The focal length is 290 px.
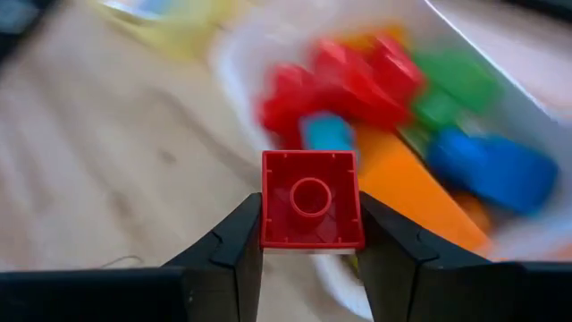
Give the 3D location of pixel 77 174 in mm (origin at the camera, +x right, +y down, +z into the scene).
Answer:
(-235, 16, 326)

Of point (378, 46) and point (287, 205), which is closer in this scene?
point (287, 205)

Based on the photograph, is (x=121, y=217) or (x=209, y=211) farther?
(x=121, y=217)

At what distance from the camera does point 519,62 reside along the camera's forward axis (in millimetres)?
211

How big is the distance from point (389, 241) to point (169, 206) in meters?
0.24

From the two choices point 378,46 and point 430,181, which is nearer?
point 430,181

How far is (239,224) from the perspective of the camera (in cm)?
7.8

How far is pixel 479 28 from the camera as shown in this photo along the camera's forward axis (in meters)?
0.23

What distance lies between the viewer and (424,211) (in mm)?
143

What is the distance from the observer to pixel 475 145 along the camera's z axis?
162mm

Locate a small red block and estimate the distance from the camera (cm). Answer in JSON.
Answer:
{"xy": [311, 201], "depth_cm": 9.8}

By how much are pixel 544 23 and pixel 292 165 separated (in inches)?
9.60

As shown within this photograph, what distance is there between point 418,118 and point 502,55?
0.346 feet

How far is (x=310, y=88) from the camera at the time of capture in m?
0.17

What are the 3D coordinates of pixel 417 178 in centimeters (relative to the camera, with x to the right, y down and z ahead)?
(6.9, 0.9, 14.9)

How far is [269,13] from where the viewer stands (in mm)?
307

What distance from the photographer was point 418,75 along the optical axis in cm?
16.7

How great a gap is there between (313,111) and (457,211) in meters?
0.09
